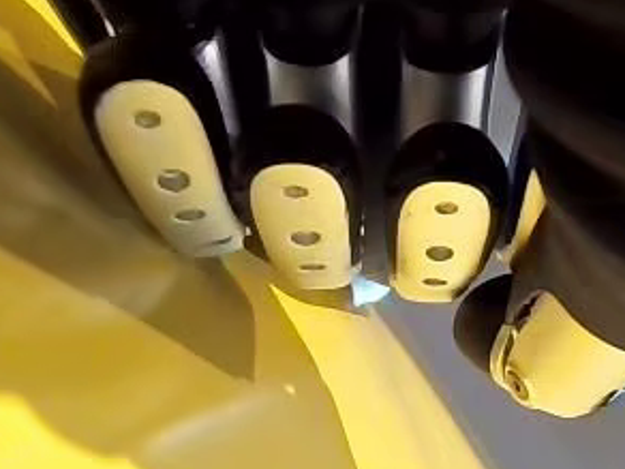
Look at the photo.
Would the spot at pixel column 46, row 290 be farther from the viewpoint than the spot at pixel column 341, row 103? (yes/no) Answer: No
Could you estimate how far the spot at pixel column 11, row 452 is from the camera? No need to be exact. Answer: It's 44 mm away.
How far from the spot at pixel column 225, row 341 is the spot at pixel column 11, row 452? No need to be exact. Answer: Best guess: 74 mm.
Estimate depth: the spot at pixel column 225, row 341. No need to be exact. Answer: Its depth is about 117 mm.
